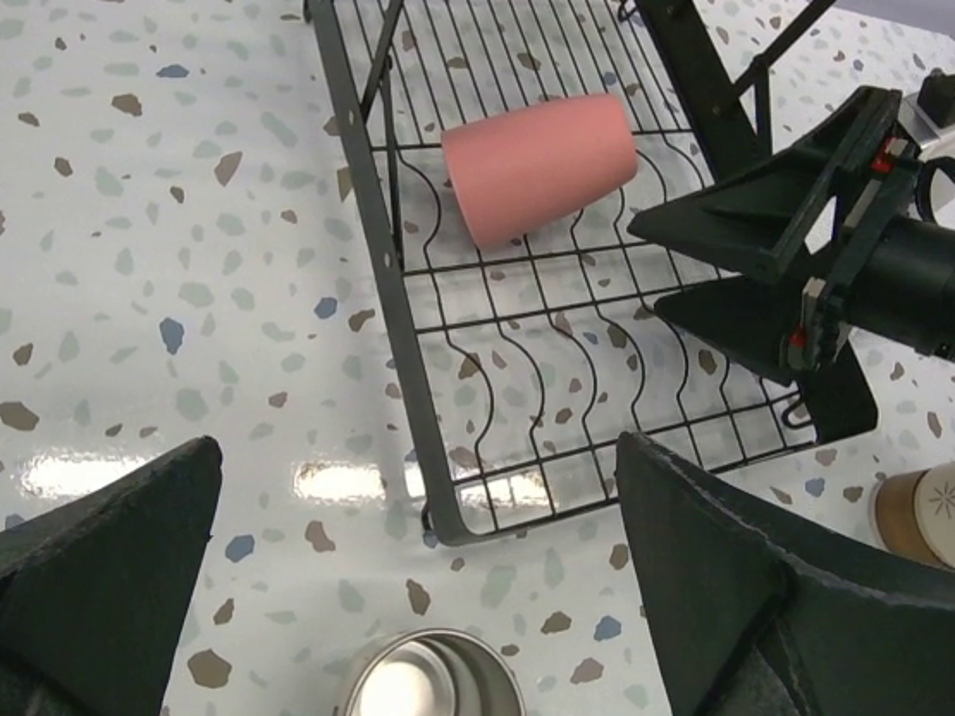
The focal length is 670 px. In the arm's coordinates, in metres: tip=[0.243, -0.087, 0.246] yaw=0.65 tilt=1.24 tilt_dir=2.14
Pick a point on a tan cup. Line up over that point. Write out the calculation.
Tan cup: pixel (933, 513)
Spot straight below the gripper: (322, 540)
Offset right in the picture: about 0.374 m
Offset up in the picture: about 0.021 m
Picture right, in the arm's axes = (cos(yaw), sin(yaw)) = (cos(0.65), sin(0.65)) = (0.796, 0.605)
Picture up, in the arm's axes = (-sin(yaw), cos(yaw)) = (-0.605, 0.796)
Move = offset right * picture right + offset up * picture up = 0.374 * (0.796, 0.605) + 0.021 * (-0.605, 0.796) = (0.285, 0.243) m
New position = tip + move = (0.243, -0.087) + (0.285, 0.243) = (0.528, 0.156) m
Distance to move = sqrt(0.285^2 + 0.243^2) = 0.375 m
Lined up before moving (within 0.02 m)? 0.375 >= 0.02, so no
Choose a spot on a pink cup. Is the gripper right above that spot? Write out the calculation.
Pink cup: pixel (527, 166)
Spot straight below the gripper: (322, 540)
Offset right in the picture: about 0.094 m
Offset up in the picture: about 0.204 m
Picture right, in the arm's axes = (cos(yaw), sin(yaw)) = (cos(0.65), sin(0.65)) = (0.796, 0.605)
Picture up, in the arm's axes = (-sin(yaw), cos(yaw)) = (-0.605, 0.796)
Move = offset right * picture right + offset up * picture up = 0.094 * (0.796, 0.605) + 0.204 * (-0.605, 0.796) = (-0.049, 0.219) m
New position = tip + move = (0.243, -0.087) + (-0.049, 0.219) = (0.194, 0.132) m
Distance to move = sqrt((-0.049)^2 + 0.219^2) = 0.224 m
Lined up (within 0.02 m)? 0.224 >= 0.02, so no
